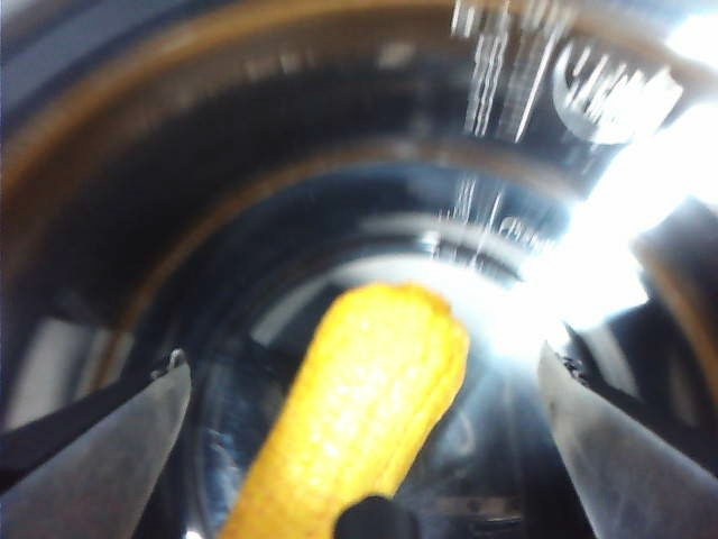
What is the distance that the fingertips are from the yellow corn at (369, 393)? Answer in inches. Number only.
0.6

